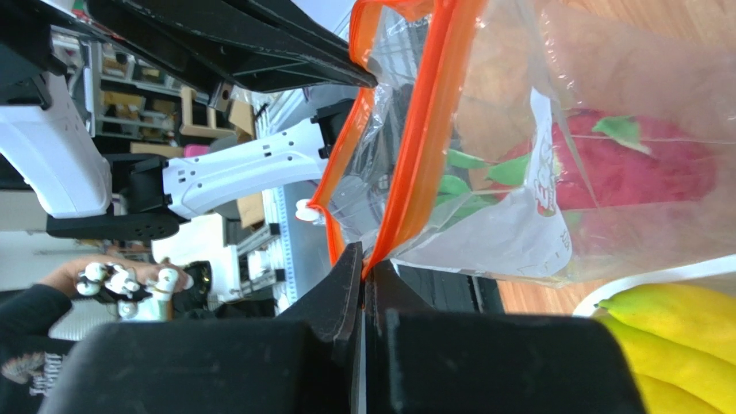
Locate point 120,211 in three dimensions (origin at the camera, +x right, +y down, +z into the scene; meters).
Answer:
(-0.272, 0.006, 0.411)

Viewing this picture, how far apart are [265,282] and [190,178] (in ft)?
1.76

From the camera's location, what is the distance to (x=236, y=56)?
203 mm

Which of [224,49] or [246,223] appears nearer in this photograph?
[224,49]

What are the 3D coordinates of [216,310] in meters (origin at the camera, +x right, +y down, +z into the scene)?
(-0.427, 0.304, 1.074)

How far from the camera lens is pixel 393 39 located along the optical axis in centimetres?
18.6

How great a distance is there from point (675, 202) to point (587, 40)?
161mm

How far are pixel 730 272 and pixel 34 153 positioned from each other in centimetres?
49.1

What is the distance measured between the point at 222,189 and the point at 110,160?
12.8 centimetres

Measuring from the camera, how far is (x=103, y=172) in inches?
14.66

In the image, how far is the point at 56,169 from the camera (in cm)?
32.2

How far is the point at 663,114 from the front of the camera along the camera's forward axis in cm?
29.3

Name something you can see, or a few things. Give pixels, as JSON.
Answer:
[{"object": "zipper", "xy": [428, 129]}]

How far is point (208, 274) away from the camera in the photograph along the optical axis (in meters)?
1.05

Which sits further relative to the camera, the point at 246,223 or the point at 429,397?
the point at 246,223

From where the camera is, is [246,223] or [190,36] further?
[246,223]

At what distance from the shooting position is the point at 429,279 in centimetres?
50.2

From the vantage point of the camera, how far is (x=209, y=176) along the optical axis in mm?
432
